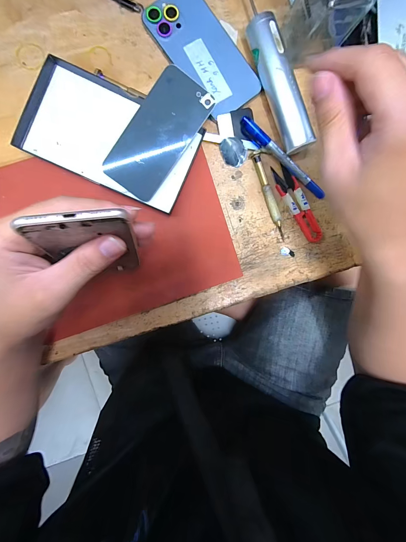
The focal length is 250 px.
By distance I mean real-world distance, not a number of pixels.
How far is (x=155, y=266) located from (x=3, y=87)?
0.844ft

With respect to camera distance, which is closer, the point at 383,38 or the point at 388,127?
the point at 388,127

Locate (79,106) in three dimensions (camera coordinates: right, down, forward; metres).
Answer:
(-0.134, -0.180, 0.257)

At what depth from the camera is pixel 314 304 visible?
1.314 ft

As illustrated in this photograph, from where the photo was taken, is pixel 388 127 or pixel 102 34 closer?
pixel 388 127

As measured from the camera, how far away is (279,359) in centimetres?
44.2

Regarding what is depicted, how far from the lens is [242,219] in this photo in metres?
0.30

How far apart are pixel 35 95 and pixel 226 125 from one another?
202 millimetres

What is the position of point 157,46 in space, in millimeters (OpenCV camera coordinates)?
(-51, -254, 259)

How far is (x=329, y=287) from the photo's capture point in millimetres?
385

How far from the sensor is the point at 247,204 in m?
0.30

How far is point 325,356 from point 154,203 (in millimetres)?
363

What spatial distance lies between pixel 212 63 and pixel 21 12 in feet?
0.70

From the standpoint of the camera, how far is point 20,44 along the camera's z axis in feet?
0.82

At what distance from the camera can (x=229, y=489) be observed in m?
0.21

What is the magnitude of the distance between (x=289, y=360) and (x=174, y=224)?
30.7cm

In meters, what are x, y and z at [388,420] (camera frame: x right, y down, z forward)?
(0.192, 0.152, 0.278)

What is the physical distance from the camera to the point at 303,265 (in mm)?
313

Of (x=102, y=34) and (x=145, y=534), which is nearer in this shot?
(x=145, y=534)

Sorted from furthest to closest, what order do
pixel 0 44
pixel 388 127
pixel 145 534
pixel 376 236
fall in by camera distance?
pixel 0 44
pixel 145 534
pixel 376 236
pixel 388 127

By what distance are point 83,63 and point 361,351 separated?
1.499ft

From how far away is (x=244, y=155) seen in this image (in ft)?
0.93

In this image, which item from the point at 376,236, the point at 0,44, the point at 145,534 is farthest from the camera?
the point at 0,44
